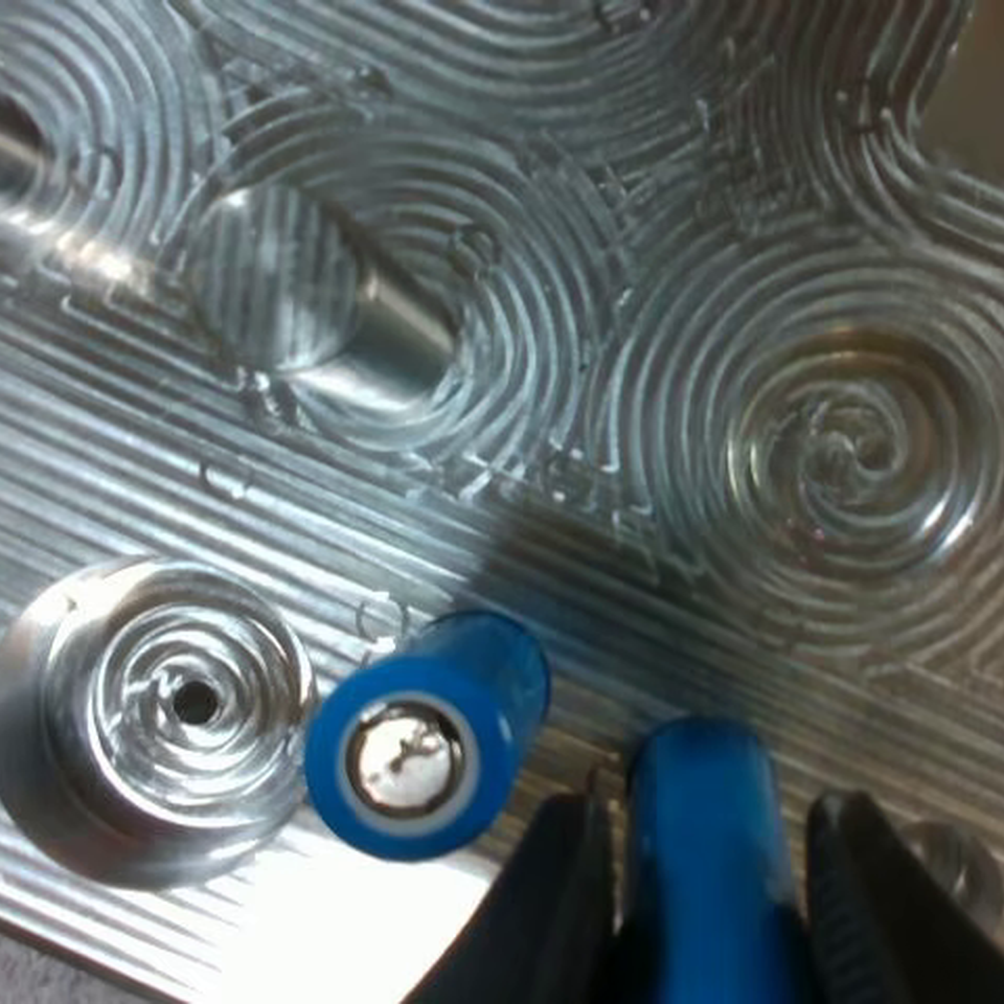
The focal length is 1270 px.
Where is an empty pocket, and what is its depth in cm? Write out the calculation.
Location: (145, 712)
Endpoints: (125, 888), (164, 558)
Apparent size = √((164 − 125)² + (888 − 558)²) = 332 px
Real size ≈ 4.1 cm
Distance from the camera = focal length × real size ÷ apparent size = 1270 × 4.1 ÷ 332 = 15.7 cm
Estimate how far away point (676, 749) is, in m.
0.143
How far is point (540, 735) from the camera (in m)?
0.157
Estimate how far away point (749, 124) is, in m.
0.154
